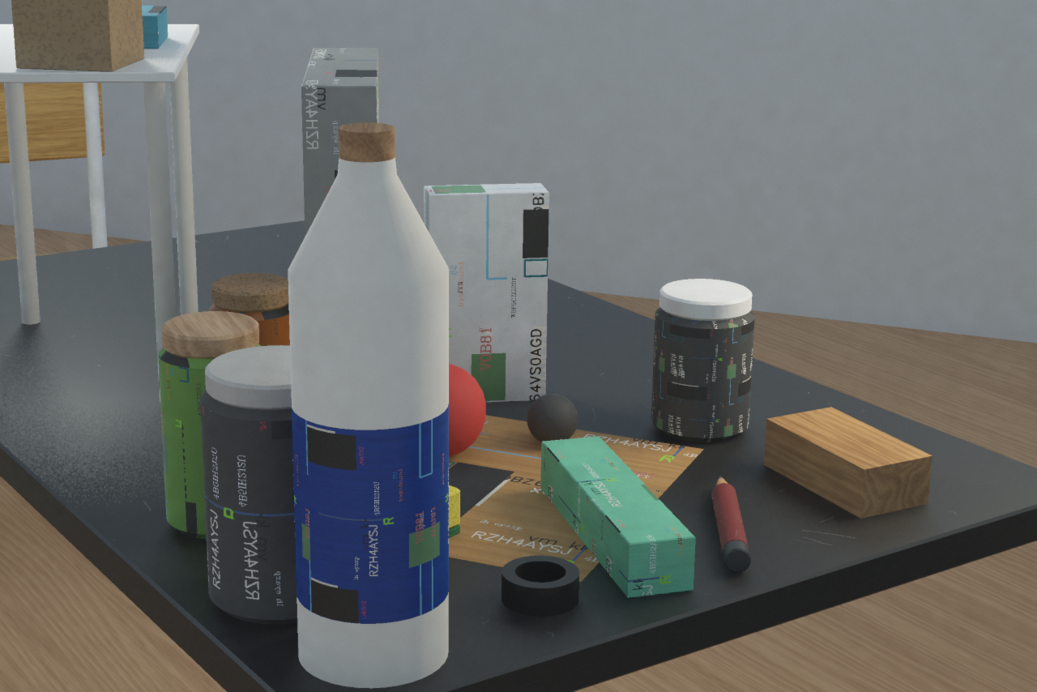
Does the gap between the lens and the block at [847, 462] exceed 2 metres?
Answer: nope
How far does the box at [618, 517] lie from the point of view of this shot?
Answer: 1.13 metres
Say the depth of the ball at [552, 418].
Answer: 1.34 metres
